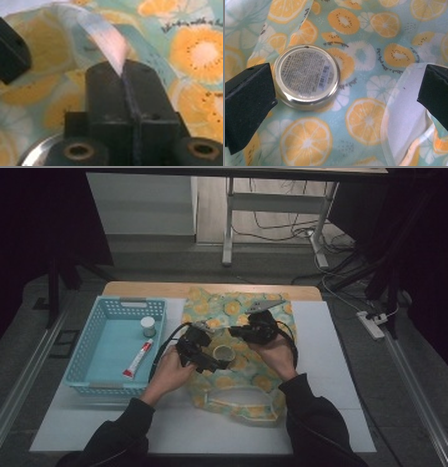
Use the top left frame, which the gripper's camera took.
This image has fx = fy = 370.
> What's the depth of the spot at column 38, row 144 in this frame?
Depth: 21.3 cm.
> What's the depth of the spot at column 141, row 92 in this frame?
Depth: 9.4 cm.
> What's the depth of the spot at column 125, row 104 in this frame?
Depth: 9.0 cm.
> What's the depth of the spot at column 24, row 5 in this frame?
Depth: 29.2 cm.
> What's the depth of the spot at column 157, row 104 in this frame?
Depth: 8.9 cm.
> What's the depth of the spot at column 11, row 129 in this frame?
Depth: 22.5 cm.
